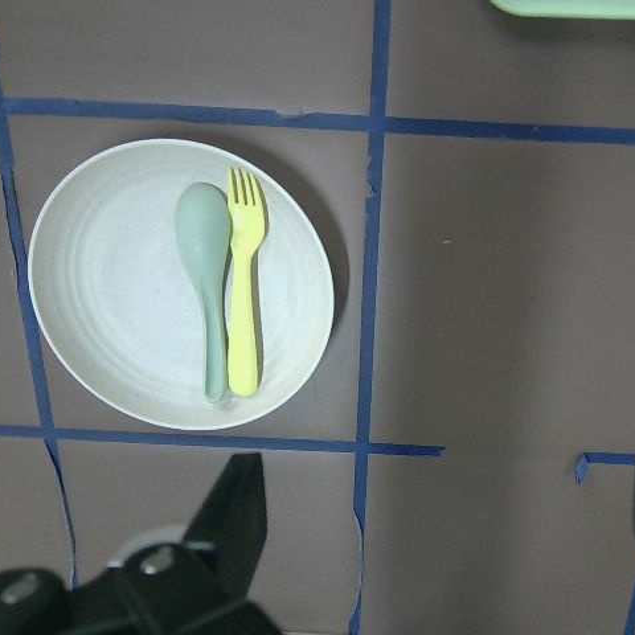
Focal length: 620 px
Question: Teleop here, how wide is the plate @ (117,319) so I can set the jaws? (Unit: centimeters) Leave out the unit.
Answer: 19.7

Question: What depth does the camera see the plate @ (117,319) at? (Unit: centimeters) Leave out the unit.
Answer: 43.1

